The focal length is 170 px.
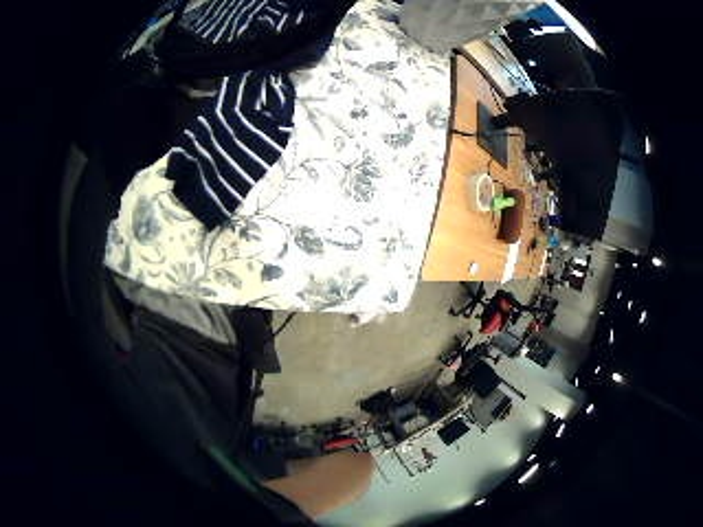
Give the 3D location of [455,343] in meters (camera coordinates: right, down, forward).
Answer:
(1.342, 1.382, 1.812)

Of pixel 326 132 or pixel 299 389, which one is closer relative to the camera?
pixel 326 132

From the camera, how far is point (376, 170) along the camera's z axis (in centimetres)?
25.6

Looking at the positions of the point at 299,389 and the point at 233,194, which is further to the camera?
the point at 299,389

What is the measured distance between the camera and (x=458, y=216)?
39.5 centimetres

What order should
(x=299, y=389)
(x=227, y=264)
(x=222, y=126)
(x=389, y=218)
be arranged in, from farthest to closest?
(x=299, y=389) → (x=389, y=218) → (x=227, y=264) → (x=222, y=126)

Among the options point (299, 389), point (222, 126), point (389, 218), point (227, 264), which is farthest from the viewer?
point (299, 389)

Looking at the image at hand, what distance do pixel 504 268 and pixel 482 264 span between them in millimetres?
257

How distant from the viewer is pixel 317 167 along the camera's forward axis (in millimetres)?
223

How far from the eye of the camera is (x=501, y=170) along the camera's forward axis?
1.438 ft

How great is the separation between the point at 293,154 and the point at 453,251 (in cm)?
44.1

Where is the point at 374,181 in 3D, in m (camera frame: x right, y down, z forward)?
(0.031, -0.094, 0.260)

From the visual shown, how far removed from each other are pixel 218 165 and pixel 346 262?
0.23 meters

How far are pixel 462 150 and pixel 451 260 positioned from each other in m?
0.30

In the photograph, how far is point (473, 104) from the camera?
1.118ft

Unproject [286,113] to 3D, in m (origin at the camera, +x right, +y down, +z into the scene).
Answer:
(-0.089, -0.166, 0.178)

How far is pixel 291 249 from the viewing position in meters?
0.24

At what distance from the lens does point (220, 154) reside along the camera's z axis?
16.3 cm

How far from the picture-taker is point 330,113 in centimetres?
20.3

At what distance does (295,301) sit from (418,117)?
0.39 m

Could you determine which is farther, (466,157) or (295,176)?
(466,157)

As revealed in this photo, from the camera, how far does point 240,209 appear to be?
0.652ft

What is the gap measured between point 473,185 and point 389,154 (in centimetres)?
28.0
